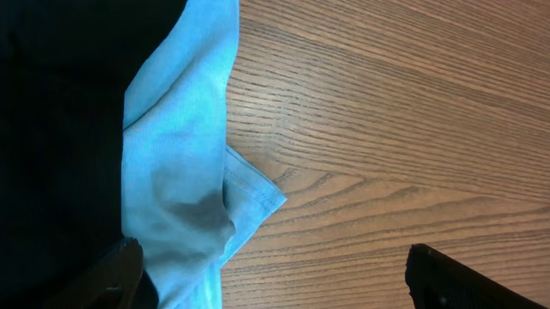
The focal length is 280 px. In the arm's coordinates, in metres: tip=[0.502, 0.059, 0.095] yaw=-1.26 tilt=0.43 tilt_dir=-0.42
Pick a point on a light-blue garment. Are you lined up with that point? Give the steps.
Light-blue garment: at (199, 197)
Where the gripper would land: (233, 186)
Offset right in the image ≈ -0.022 m
Offset up in the image ≈ -0.003 m
Image right, in the arm's axes = (cos(yaw), sin(yaw)) = (cos(-1.26), sin(-1.26)) = (0.306, -0.952)
Image up, in the arm's axes = (-sin(yaw), cos(yaw)) = (0.952, 0.306)
Move = offset right × image right + offset up × image up = -0.022 × (0.306, -0.952) + (-0.003) × (0.952, 0.306) = (-0.010, 0.020) m
Target = tip + move = (0.502, 0.059) + (-0.010, 0.020) = (0.492, 0.079) m
Length of the move = √((-0.010)² + 0.020²) = 0.022 m
Lined up (within 0.02 m)? 0.022 ≥ 0.02, so no
